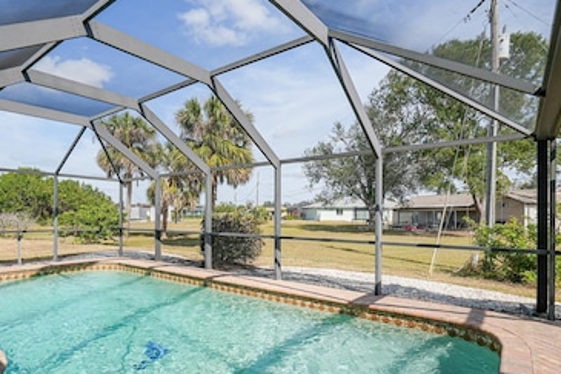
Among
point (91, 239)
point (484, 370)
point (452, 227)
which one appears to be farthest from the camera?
point (452, 227)

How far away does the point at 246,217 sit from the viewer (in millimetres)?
11071

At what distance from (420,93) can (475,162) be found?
372 centimetres

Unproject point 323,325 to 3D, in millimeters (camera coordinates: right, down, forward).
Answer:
(603, 2093, 5922)

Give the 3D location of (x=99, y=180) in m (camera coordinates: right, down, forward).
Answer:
(-5.07, -0.15, 10.50)

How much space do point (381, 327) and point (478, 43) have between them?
13.0 ft

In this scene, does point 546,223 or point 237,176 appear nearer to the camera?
point 546,223

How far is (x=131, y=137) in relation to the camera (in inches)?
820

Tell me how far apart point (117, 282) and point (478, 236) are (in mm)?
8508

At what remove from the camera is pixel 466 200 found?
1137 inches

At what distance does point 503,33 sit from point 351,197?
17.4 meters

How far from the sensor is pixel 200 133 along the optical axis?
1749cm

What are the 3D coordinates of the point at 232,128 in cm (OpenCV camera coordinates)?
(-222, -249, 1753)

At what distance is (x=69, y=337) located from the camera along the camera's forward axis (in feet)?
17.6

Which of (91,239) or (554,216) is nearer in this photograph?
(554,216)

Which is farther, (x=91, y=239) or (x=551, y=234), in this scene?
(x=91, y=239)

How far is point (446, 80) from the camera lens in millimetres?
5784

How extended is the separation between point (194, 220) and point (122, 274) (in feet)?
64.9

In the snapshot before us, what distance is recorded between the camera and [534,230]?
8813 millimetres

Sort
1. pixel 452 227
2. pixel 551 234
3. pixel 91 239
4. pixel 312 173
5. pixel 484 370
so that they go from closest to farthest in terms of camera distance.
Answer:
pixel 484 370 → pixel 551 234 → pixel 91 239 → pixel 312 173 → pixel 452 227

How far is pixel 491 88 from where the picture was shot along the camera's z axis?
5.83 m

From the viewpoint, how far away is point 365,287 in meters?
8.01

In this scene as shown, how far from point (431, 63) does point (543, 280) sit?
3.48 m
